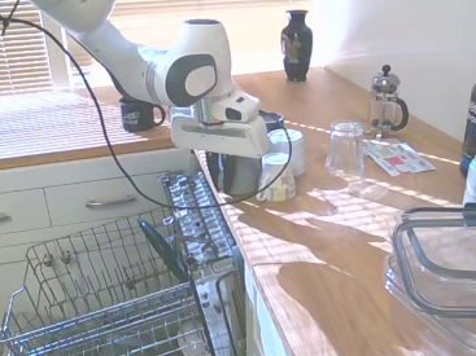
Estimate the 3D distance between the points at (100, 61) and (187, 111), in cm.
20.8
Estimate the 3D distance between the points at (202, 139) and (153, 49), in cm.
20.8
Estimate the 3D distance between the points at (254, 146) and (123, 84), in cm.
26.0
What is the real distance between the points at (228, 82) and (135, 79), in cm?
17.0
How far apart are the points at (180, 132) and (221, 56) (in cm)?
19.5
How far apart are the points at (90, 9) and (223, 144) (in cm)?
39.2
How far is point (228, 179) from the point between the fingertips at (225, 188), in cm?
3.2
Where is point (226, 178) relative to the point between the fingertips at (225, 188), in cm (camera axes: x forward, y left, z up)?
-3.0, -0.2, 2.3
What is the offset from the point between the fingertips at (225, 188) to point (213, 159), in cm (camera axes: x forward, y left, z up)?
-3.5, 2.4, 5.9
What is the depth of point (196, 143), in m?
0.995
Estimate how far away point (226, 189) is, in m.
1.023
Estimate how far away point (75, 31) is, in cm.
70.2
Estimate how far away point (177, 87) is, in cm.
81.1
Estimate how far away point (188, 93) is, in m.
0.824
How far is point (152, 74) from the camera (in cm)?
82.5
